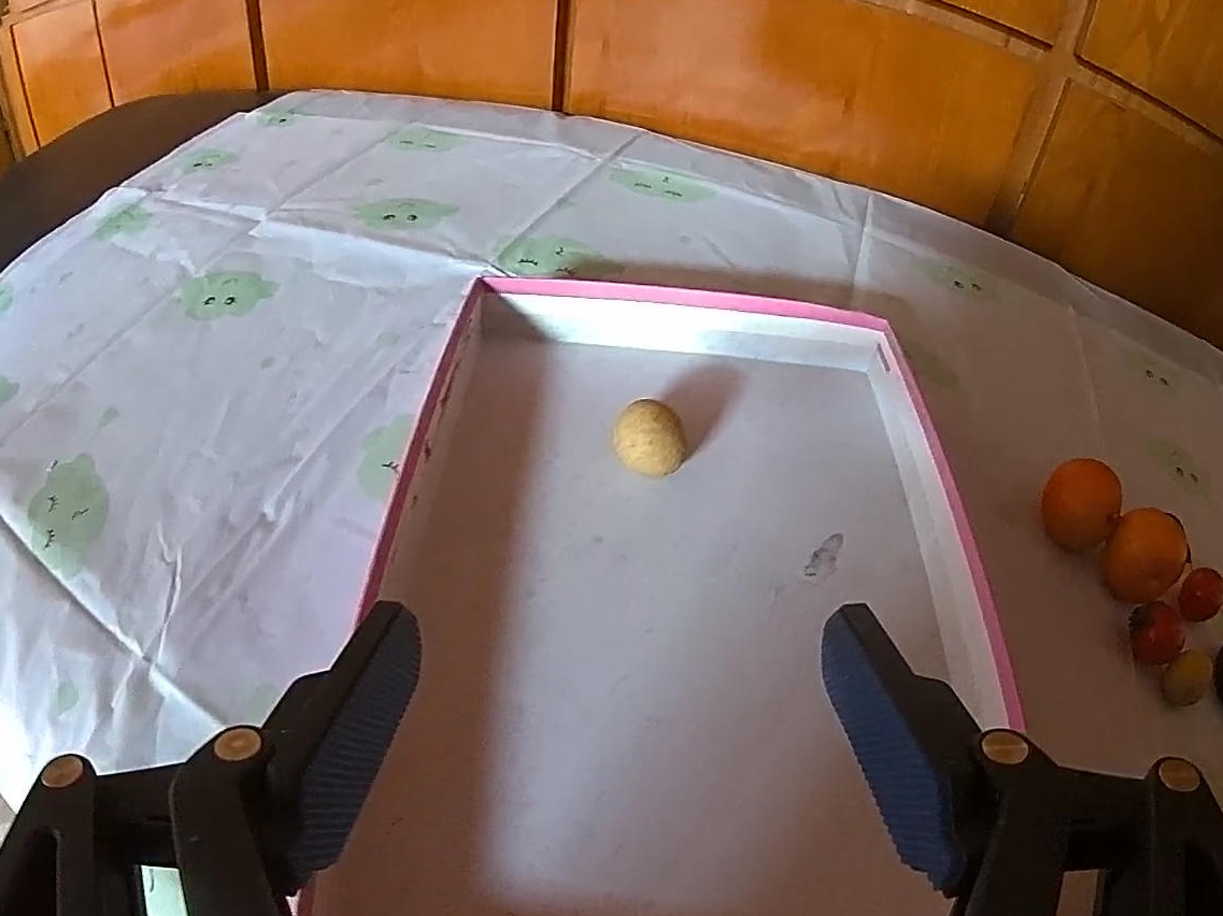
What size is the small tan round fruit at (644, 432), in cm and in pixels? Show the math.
Actual size ≈ 2.7 cm
Opposite edges: (623, 411), (678, 466)
Apparent size = √((678 - 623)² + (466 - 411)²) = 78 px
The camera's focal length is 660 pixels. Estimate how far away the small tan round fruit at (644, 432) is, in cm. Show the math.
Distance = focal length · actual size / apparent size = 660 · 2.7 / 78 = 22.8 cm
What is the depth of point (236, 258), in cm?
33.5
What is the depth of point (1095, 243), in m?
0.419
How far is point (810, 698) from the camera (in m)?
0.188
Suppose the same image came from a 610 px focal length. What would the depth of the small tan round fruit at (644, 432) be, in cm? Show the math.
Distance = focal length · actual size / apparent size = 610 · 2.7 / 78 = 21.1 cm
